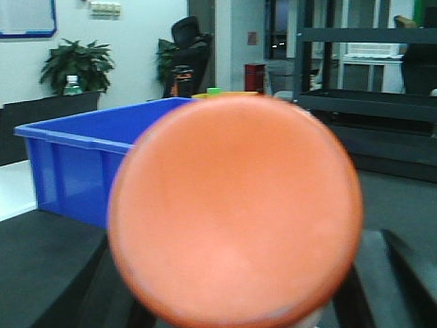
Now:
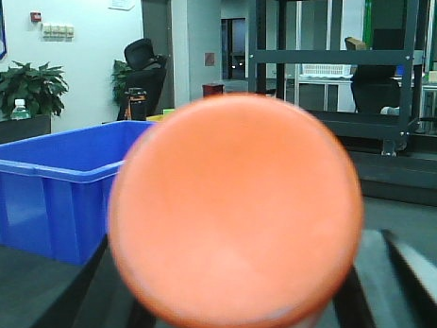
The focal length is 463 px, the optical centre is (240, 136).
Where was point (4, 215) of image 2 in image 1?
[62, 186]
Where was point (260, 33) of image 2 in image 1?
[308, 10]
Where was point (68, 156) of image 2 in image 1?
[120, 131]
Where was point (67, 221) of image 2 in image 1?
hidden
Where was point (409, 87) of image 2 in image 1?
out of view
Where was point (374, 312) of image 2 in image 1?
on the gripper
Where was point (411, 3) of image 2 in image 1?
out of view
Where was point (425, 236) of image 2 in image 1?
out of view
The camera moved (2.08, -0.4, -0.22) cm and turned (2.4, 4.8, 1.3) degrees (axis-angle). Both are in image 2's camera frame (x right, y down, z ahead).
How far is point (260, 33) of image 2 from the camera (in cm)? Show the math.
Same point in image 1: (308, 10)
Lens distortion: small
Corrected for the turn = (308, 10) rotated by (-2.4, -4.8, -1.3) degrees = (266, 31)
Shift in x = 266 − 260 = 6 px, too small to triangulate
Depth ≈ 190.7 cm
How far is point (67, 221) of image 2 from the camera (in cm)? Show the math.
Same point in image 1: hidden, so can't triangulate
Depth ≈ 81.6 cm
